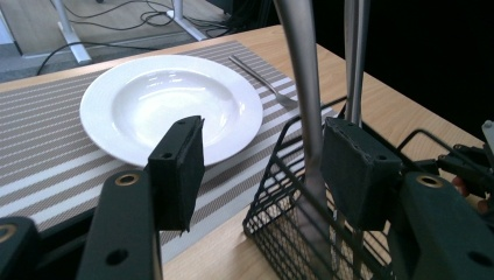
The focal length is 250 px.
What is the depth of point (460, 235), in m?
0.054
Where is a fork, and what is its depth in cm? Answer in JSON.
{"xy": [287, 102], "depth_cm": 40.0}
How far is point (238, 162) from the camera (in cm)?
30.2
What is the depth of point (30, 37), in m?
1.509
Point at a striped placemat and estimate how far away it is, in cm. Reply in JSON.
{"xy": [55, 167], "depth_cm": 25.9}
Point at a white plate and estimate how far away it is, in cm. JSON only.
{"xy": [162, 89], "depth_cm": 35.4}
